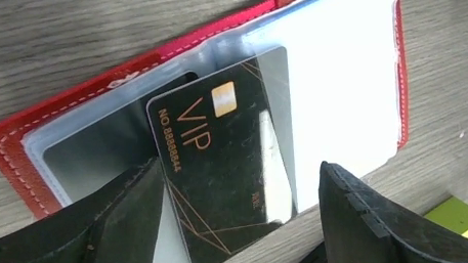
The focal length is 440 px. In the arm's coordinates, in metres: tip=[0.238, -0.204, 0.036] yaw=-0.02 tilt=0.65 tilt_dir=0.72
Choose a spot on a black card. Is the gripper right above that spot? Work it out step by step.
Black card: pixel (220, 122)
Going straight down, the gripper lands at: (220, 150)
Gap right in the picture ≈ 0.001 m
Gap up in the picture ≈ 0.011 m
Picture right, in the arm's axes = (cos(yaw), sin(yaw)) = (cos(-0.02), sin(-0.02)) = (1.000, -0.020)
Picture up, in the arm's axes = (-sin(yaw), cos(yaw)) = (0.020, 1.000)
Move = gap right × picture right + gap up × picture up = 0.001 × (1.000, -0.020) + 0.011 × (0.020, 1.000) = (0.001, 0.011) m
Goal = tip + move = (0.238, -0.204) + (0.001, 0.011) = (0.239, -0.193) m
Distance to move = √(0.001² + 0.011²) = 0.011 m
Lined up (within 0.02 m)? 0.011 < 0.02, so yes
